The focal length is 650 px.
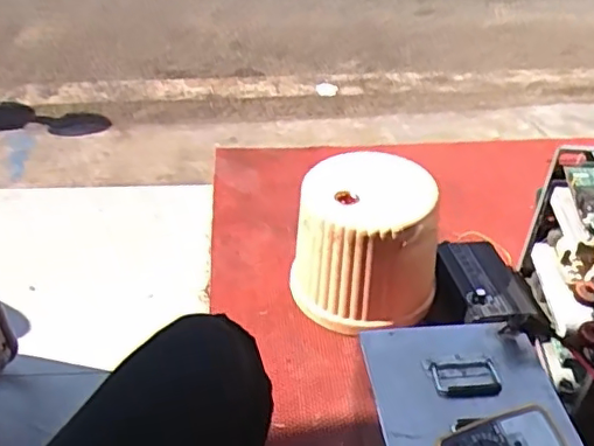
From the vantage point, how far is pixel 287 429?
3.579 feet

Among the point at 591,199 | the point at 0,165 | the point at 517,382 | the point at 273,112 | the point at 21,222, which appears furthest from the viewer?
the point at 273,112

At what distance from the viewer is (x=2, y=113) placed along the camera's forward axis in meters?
2.097

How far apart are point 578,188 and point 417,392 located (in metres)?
0.460

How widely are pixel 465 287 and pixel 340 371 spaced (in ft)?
1.044

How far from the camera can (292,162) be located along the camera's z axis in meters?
1.737

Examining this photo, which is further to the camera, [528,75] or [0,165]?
[528,75]

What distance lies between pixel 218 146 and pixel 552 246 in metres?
0.951

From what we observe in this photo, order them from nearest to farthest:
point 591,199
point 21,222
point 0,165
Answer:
point 591,199 < point 21,222 < point 0,165

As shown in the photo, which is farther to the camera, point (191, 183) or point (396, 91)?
point (396, 91)

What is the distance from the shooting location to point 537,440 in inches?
32.55

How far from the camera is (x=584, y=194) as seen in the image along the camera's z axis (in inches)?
43.00

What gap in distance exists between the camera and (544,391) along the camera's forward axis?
96.9 cm

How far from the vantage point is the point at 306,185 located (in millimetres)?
1174

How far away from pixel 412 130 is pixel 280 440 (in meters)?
1.097

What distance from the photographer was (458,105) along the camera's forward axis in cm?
206.1

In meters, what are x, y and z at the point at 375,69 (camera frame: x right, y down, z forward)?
(0.274, -0.539, 2.294)

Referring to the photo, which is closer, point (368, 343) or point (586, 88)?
point (368, 343)

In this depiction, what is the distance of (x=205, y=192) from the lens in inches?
62.16

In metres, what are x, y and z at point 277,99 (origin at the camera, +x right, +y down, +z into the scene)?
(-0.063, -0.391, 2.065)

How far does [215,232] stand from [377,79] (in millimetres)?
952

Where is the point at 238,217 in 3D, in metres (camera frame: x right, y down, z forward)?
(-0.136, -0.012, 1.509)

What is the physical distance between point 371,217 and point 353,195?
0.061 meters
